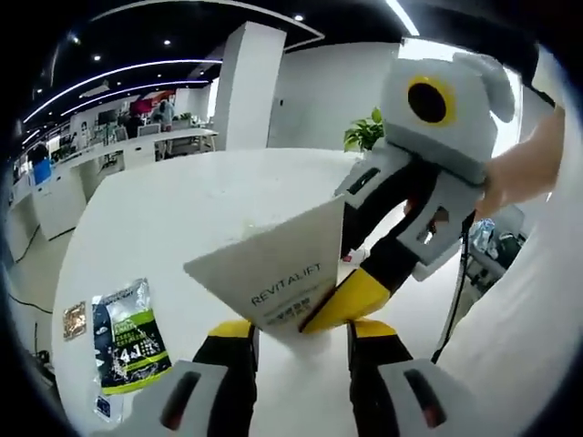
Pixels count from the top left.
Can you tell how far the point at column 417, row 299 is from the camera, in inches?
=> 11
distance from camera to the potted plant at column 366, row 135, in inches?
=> 36
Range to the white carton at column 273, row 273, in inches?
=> 3
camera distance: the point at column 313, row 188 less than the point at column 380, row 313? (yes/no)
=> no
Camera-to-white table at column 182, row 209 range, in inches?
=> 15
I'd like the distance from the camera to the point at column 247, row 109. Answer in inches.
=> 87
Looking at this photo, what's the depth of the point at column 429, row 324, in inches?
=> 9
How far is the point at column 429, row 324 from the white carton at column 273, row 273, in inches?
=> 11
